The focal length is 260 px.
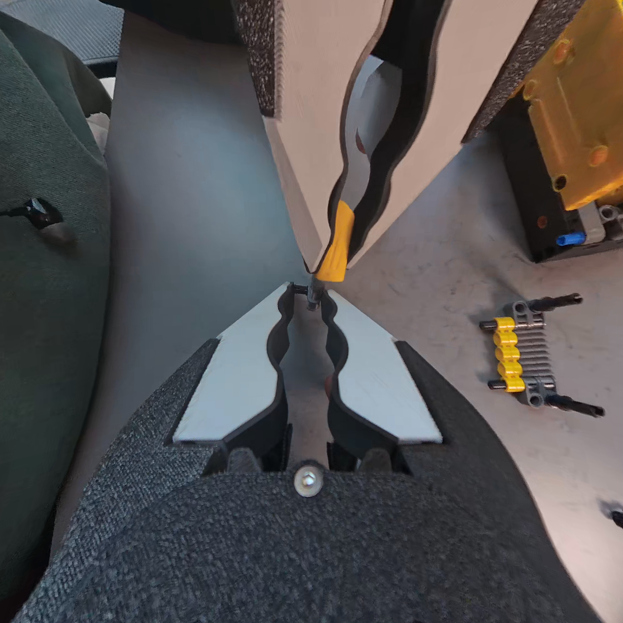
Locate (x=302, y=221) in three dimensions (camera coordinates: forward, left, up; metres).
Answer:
(0.100, 0.003, 0.034)

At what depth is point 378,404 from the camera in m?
0.071

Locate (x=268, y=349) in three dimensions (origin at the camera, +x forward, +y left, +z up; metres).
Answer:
(0.090, 0.015, -0.013)

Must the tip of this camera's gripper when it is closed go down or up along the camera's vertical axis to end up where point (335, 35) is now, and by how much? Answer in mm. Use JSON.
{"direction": "up", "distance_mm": 50}

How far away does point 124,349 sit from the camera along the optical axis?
16.2cm

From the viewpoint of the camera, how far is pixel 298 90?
0.221 feet

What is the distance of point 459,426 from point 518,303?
0.364 feet

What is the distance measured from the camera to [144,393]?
0.158 meters

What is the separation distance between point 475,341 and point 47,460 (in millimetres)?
237

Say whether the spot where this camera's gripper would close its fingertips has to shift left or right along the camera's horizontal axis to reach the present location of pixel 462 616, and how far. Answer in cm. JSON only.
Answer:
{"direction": "right", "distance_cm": 2.1}

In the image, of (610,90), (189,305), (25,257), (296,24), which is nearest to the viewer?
(296,24)

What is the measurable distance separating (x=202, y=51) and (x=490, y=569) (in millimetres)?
285

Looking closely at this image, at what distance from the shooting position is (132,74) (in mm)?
186

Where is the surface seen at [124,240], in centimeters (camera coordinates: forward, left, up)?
(17.1, 12.2, 4.6)

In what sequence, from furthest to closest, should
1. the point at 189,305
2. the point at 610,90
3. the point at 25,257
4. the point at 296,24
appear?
the point at 189,305, the point at 25,257, the point at 610,90, the point at 296,24

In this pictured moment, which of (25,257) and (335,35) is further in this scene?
(25,257)

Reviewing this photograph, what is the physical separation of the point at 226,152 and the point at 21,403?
177 millimetres

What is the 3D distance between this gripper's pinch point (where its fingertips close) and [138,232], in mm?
120

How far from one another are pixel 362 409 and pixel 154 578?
0.165 feet

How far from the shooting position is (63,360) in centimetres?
13.4

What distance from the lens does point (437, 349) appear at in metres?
0.149

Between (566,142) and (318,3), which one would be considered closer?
(318,3)

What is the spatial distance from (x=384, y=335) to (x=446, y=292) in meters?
0.079

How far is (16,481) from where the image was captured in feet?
0.416

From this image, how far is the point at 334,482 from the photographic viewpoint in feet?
0.168

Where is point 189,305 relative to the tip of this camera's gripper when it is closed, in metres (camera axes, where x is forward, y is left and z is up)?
(0.010, 0.076, -0.011)

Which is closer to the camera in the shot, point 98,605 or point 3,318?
point 98,605
